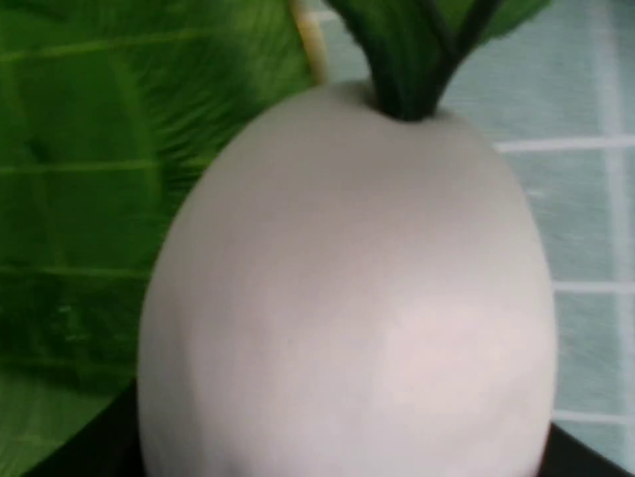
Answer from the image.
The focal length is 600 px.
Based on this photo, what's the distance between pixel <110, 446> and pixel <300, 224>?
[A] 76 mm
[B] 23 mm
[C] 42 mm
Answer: [C] 42 mm
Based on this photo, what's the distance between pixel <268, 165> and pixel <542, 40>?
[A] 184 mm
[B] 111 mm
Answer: [B] 111 mm
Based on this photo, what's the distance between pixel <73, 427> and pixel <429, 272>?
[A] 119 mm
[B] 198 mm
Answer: [B] 198 mm
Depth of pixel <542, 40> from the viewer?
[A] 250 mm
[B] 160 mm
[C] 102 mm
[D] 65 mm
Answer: [B] 160 mm
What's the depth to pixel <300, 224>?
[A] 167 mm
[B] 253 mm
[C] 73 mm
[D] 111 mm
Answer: [C] 73 mm
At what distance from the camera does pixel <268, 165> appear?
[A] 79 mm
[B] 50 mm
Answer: [A] 79 mm
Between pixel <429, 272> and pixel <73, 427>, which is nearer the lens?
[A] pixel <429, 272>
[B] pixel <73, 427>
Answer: [A] pixel <429, 272>
